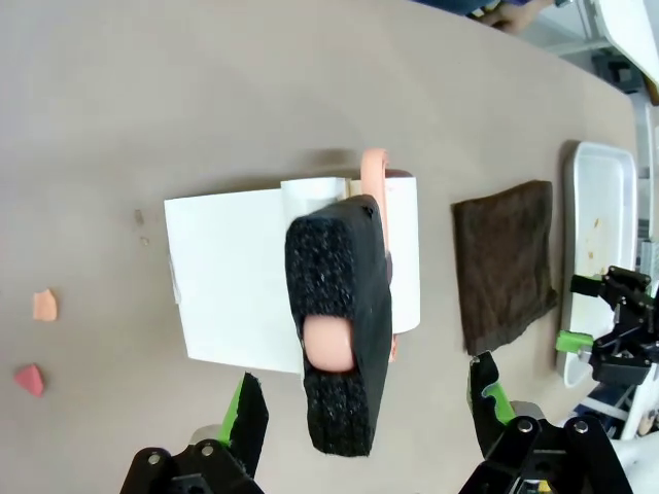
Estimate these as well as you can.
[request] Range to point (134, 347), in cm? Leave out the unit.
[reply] 21.2
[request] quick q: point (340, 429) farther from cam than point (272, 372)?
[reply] No.
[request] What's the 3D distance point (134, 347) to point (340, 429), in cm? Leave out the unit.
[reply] 16.4
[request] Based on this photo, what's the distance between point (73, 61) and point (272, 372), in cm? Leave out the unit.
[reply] 25.2
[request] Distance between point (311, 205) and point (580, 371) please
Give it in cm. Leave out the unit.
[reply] 58.0
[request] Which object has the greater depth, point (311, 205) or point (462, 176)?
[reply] point (462, 176)
